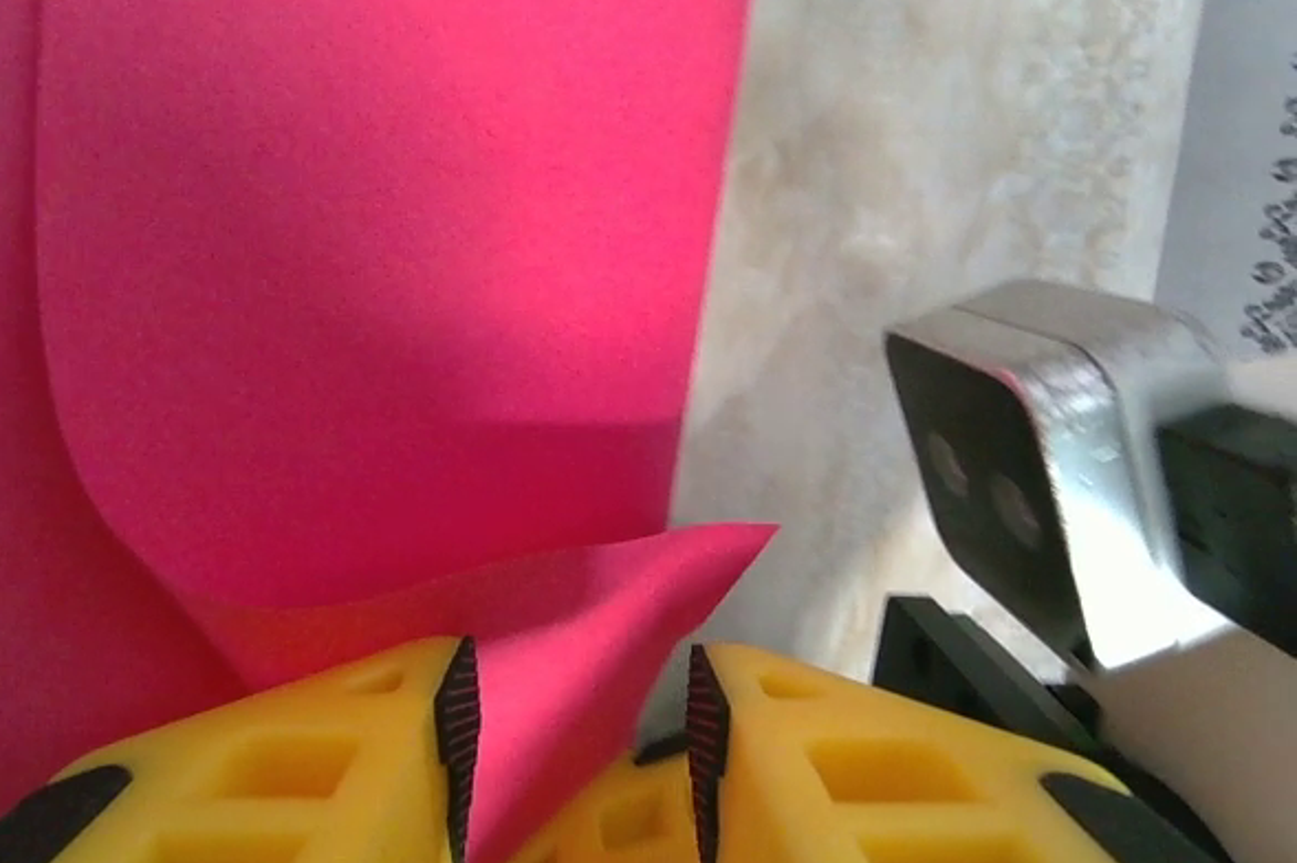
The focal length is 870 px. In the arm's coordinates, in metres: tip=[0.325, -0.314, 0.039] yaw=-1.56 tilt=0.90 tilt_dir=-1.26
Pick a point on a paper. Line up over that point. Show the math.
Paper: at (351, 122)
Spot straight below the gripper: (449, 617)
Gap right in the image ≈ -0.010 m
Gap up in the image ≈ 0.059 m
Image right, in the arm's axes = (cos(yaw), sin(yaw)) = (cos(-1.56), sin(-1.56)) = (0.011, -1.000)
Image up, in the arm's axes = (-sin(yaw), cos(yaw)) = (1.000, 0.011)
Move = gap right · image right + gap up · image up = -0.010 · (0.011, -1.000) + 0.059 · (1.000, 0.011) = (0.059, 0.011) m
Goal = tip + move = (0.325, -0.314) + (0.059, 0.011) = (0.384, -0.303) m
Length of the move = √(0.059² + 0.011²) = 0.060 m
Lined up already (within 0.02 m)? 0.060 ≥ 0.02, so no
